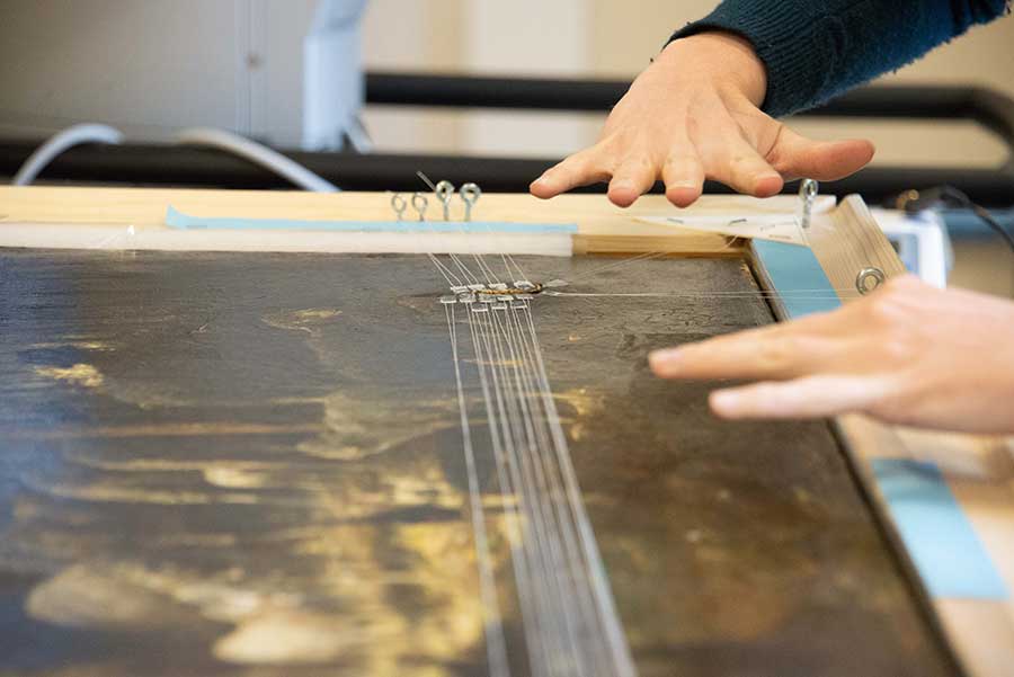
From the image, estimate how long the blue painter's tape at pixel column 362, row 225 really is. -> 22.0 centimeters
